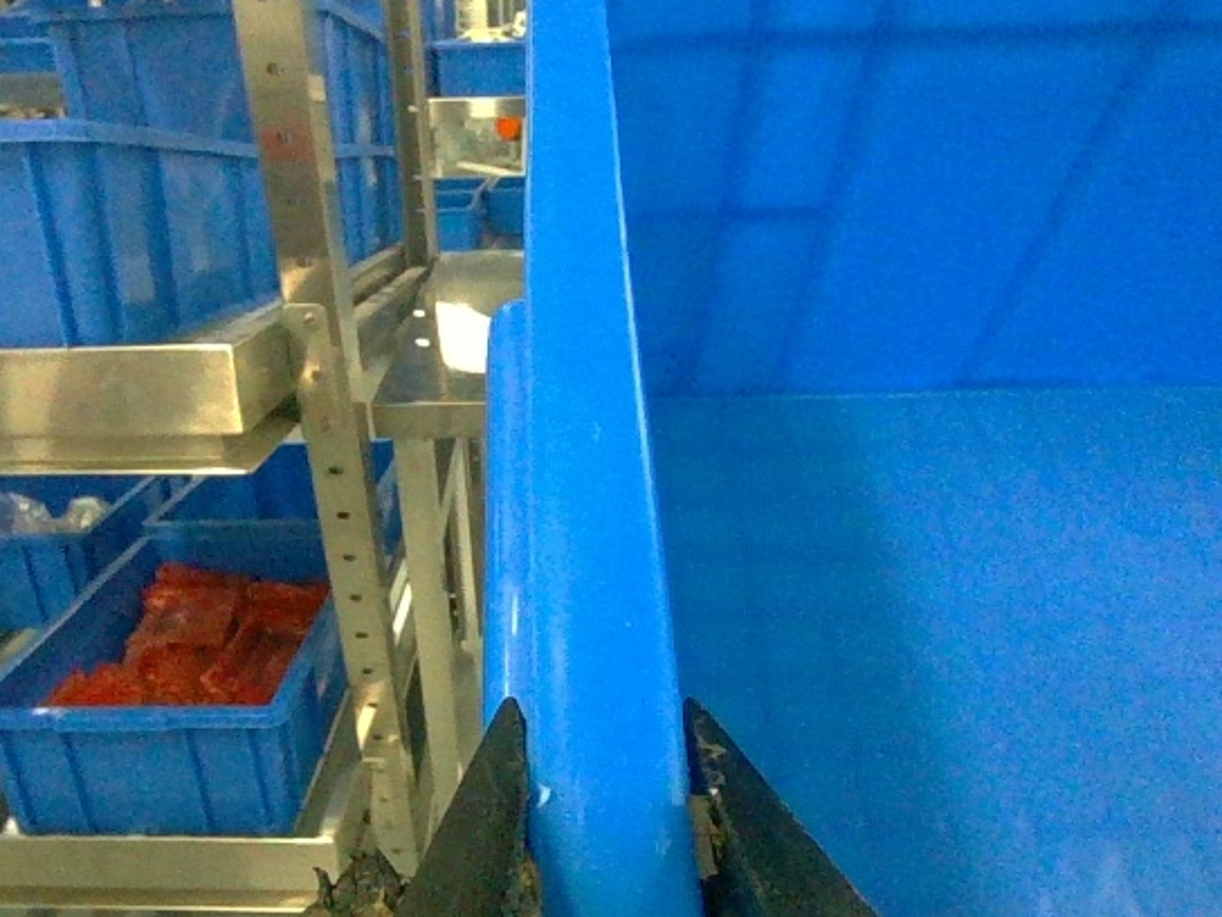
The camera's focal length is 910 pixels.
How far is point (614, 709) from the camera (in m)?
0.087
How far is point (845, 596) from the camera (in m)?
0.275
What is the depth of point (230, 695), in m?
1.136
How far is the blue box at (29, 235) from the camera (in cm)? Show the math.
Real span ≈ 15.7 cm
Opposite edges: (26, 121), (32, 344)
Span in the image = √((32 − 26)² + (344 − 121)²) = 223 px
Distance from the camera = focal length × real span ÷ span in the image = 910 × 15.7 ÷ 223 = 64.1 cm
